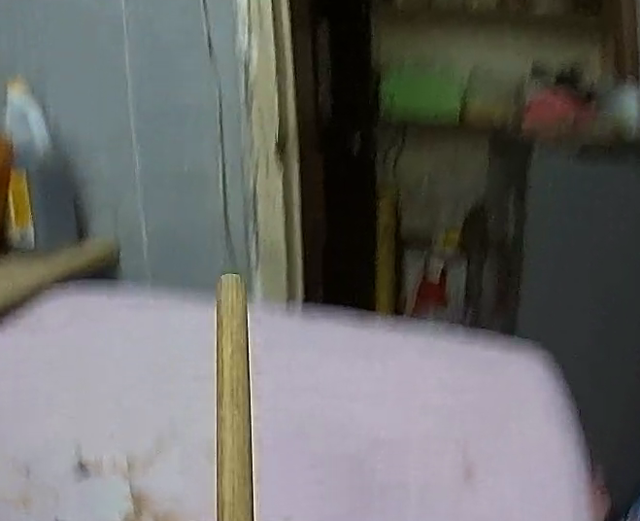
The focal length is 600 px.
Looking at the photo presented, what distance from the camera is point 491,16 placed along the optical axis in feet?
5.99

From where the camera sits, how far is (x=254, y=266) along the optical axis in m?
0.81

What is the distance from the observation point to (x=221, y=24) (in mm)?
729

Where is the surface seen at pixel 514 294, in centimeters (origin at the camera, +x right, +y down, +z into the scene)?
(38.5, 5.3, 114.3)

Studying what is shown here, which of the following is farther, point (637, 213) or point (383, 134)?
point (383, 134)

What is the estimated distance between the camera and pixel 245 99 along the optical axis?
752 millimetres

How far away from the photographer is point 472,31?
1865 mm

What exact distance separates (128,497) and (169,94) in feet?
2.00

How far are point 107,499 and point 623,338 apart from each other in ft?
3.46

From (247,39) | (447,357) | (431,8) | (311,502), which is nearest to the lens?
(311,502)

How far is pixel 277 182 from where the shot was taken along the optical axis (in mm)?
781

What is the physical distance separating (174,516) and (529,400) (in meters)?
0.25

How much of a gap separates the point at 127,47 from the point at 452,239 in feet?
4.41

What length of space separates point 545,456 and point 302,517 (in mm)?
149

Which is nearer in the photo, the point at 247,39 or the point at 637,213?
the point at 247,39

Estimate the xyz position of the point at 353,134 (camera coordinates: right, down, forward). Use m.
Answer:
(0.092, -0.326, 1.524)

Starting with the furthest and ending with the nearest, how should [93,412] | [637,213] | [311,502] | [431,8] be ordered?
[431,8], [637,213], [93,412], [311,502]

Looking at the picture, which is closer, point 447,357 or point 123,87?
point 447,357

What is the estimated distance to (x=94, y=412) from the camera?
0.35 meters

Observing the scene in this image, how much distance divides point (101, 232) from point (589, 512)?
754 mm

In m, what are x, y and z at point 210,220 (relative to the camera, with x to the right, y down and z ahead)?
(-0.147, -0.056, 0.804)

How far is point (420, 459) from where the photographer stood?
1.017ft

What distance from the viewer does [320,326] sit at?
485 millimetres
